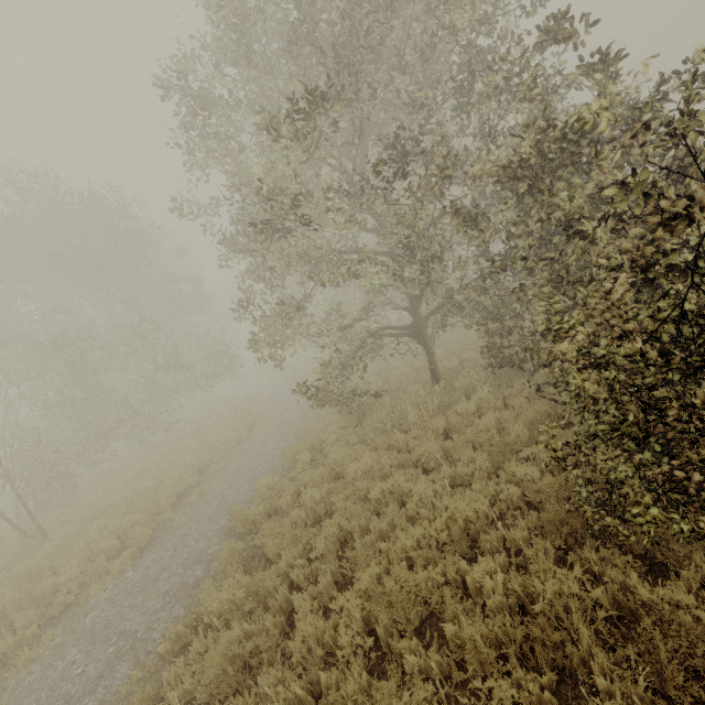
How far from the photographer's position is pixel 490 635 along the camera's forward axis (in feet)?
12.1

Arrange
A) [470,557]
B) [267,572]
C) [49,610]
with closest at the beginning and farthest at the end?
[470,557], [267,572], [49,610]

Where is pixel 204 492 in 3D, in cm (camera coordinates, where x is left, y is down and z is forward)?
(455, 431, 1083)

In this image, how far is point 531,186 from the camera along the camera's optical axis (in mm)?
4648

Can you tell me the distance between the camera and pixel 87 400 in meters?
16.3

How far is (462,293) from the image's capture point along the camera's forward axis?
9602mm

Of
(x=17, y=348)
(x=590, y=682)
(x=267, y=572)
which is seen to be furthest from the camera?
(x=17, y=348)

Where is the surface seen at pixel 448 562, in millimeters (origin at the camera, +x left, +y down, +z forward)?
(-1295, 2818, 4734)

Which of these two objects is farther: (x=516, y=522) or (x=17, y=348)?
(x=17, y=348)

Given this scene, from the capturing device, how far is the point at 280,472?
32.7 ft

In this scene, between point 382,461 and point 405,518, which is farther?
point 382,461

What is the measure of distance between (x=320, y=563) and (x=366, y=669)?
195 centimetres

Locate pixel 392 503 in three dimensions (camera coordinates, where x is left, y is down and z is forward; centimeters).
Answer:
(-75, 283, 659)

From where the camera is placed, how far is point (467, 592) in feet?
14.9

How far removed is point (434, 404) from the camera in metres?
9.56

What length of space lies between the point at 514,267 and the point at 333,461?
6361 millimetres

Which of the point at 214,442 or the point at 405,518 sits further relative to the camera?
the point at 214,442

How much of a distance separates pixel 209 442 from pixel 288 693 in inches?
490

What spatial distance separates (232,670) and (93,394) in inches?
592

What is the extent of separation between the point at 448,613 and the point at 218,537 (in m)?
5.89

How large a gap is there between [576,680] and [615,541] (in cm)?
168

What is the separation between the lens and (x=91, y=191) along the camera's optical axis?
52.5ft

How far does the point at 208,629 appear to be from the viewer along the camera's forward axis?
205 inches
